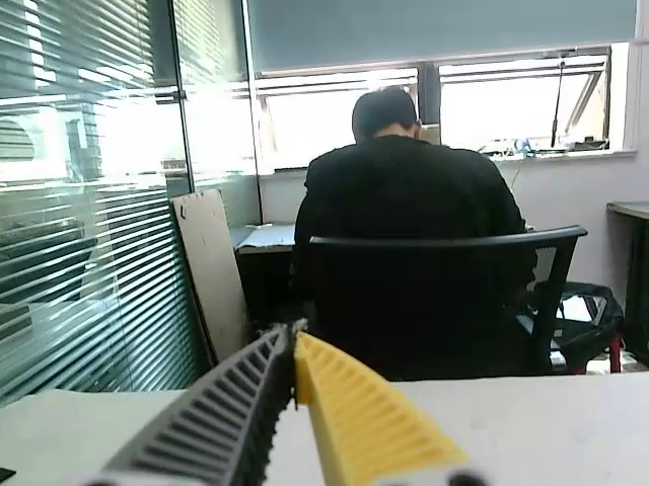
### Can you tell how far pixel [254, 212] is from the camera?
1. 243.2 centimeters
2. 113.6 centimeters
3. 520.8 centimeters
4. 1115.4 centimeters
1

### Check whether pixel [496, 419] lies at a greater depth than pixel [51, 274].
1. Yes
2. No
2

### the depth at pixel [130, 415]?
1. 43.4 centimeters
2. 66.8 centimeters
2

